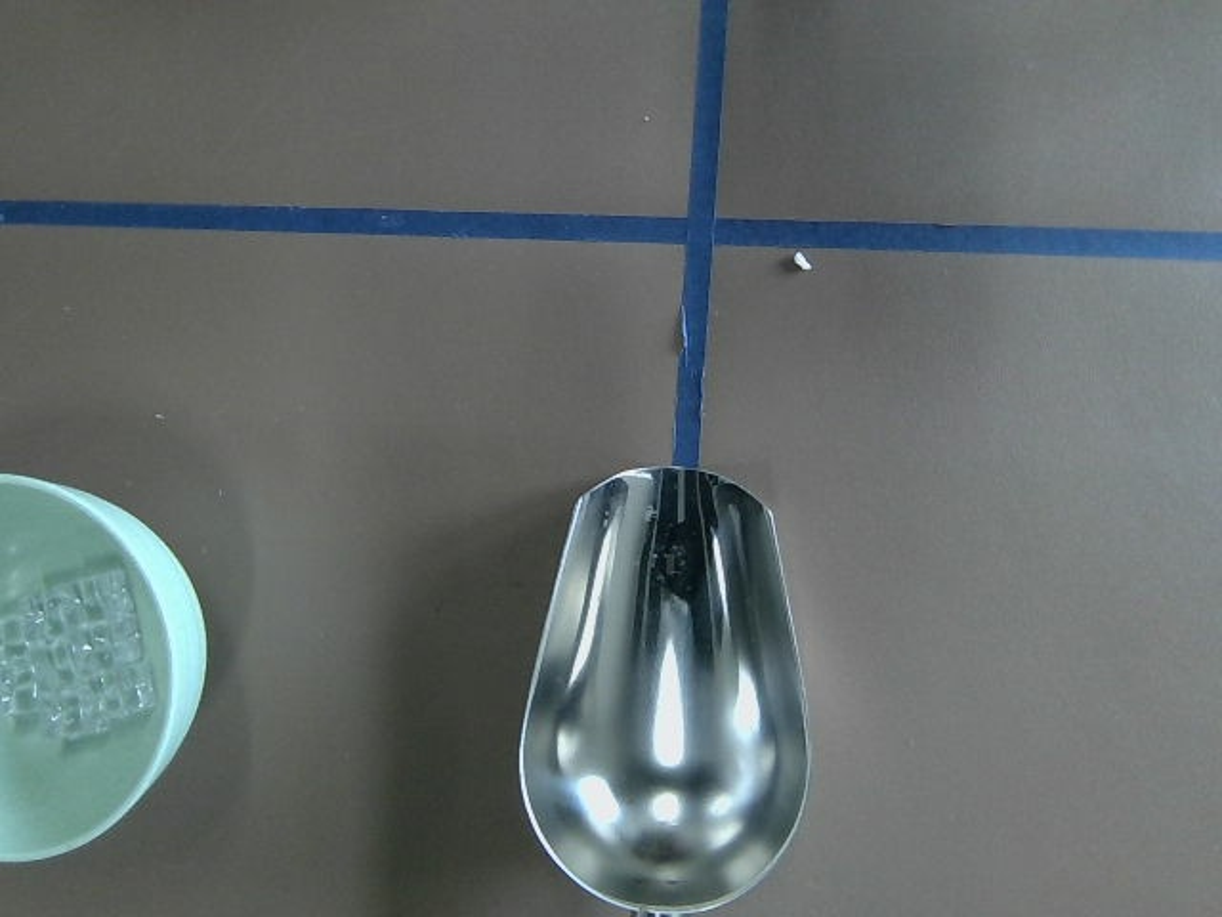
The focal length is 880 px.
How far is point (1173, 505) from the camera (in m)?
0.32
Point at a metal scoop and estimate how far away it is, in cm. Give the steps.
Position in the image: (663, 763)
Edge pixels: (529, 697), (800, 683)
Apparent span = √((800 - 529)² + (697 - 683)²) = 271 px
True span ≈ 9.4 cm
Distance from the camera = focal length · true span / apparent span = 880 · 9.4 / 271 = 30.5 cm
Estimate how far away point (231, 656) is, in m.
0.36
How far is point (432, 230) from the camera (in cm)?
34.5
